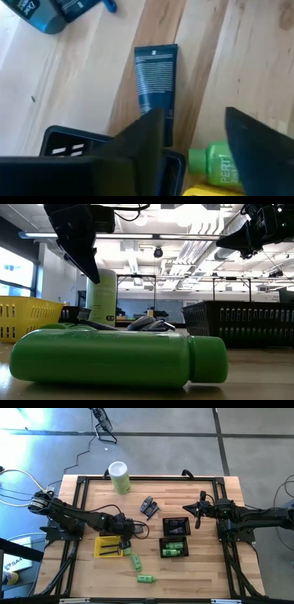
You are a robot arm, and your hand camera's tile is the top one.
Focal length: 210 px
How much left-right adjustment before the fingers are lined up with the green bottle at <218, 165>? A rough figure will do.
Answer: right 3cm
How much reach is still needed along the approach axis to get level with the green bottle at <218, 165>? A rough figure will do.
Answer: roughly 5cm
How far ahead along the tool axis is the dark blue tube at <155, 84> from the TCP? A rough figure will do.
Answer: roughly 9cm
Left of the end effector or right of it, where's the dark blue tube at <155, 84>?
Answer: left
